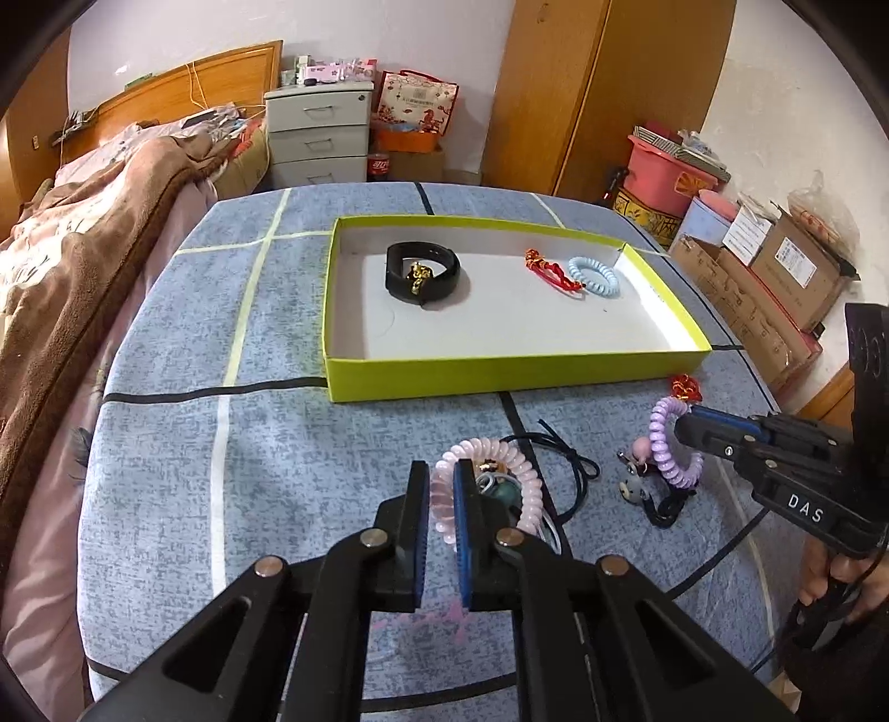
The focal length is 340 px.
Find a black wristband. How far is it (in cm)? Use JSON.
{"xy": [418, 286], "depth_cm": 20.9}
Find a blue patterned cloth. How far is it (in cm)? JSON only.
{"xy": [205, 482], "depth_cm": 12.9}
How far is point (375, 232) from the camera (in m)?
0.245
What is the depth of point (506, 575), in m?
0.067
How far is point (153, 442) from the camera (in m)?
0.132
